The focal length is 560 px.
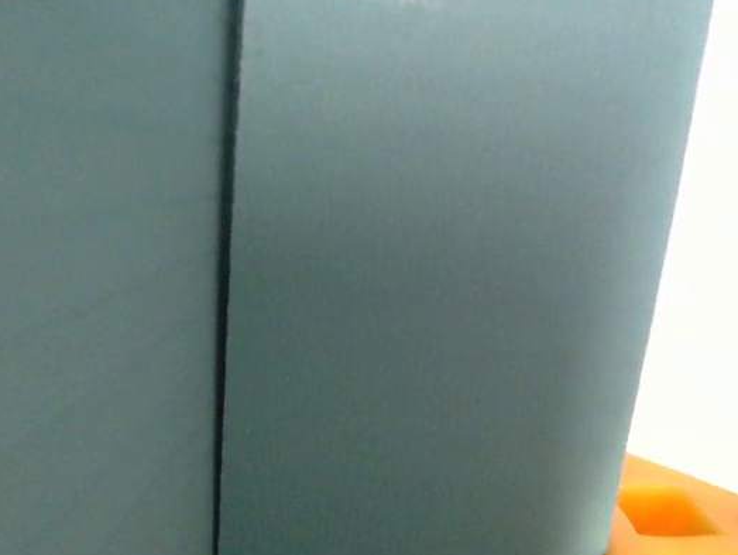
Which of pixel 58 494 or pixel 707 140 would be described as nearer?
pixel 58 494

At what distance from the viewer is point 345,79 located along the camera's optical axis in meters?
0.042

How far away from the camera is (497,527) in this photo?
0.170ft

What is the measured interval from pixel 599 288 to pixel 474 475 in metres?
0.020

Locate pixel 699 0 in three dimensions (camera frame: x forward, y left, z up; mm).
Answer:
(41, -25, 21)

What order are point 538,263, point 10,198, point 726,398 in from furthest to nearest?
point 726,398 → point 538,263 → point 10,198

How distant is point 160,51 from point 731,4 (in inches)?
8.95

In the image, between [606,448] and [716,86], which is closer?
[606,448]

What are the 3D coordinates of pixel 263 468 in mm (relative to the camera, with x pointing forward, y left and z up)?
(50, 9, -17)

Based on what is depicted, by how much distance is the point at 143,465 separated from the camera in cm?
3.8

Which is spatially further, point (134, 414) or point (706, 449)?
point (706, 449)

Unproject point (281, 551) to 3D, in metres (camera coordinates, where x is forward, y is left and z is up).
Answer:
(0.052, 0.008, -0.025)

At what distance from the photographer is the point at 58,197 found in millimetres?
27

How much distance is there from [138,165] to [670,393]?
0.190 m

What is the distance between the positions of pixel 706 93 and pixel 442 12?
193 mm

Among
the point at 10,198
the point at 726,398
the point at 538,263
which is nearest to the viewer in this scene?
the point at 10,198

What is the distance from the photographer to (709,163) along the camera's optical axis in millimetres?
186

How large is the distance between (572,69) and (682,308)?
6.64 inches

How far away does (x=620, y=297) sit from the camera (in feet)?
0.152

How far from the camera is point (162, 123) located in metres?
0.036

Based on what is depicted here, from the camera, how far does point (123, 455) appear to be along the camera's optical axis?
35mm

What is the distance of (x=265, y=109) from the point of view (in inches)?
1.68

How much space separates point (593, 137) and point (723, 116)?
0.601ft
